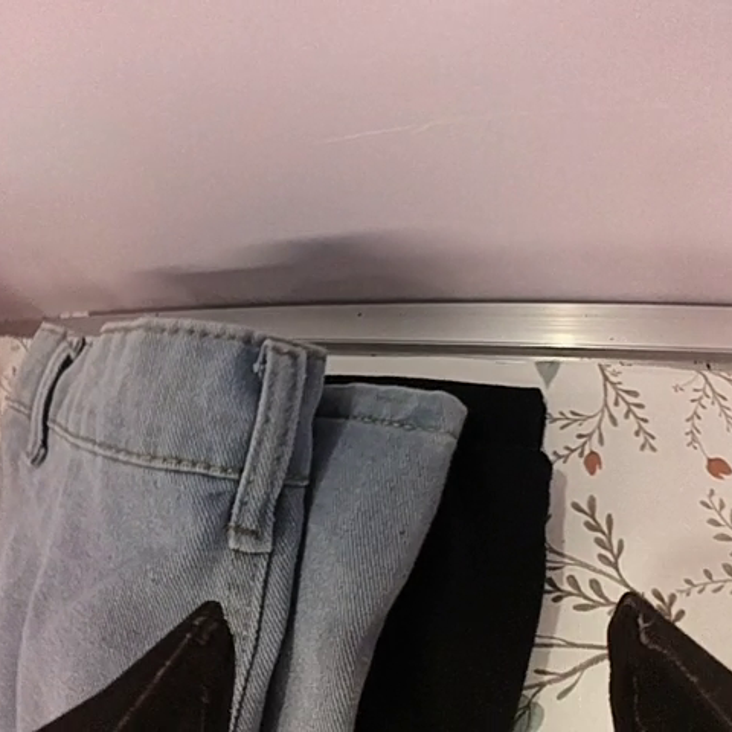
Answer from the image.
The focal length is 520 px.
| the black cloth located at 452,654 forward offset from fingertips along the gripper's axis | 2.1 cm |
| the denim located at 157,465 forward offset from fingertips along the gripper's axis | 4.4 cm |
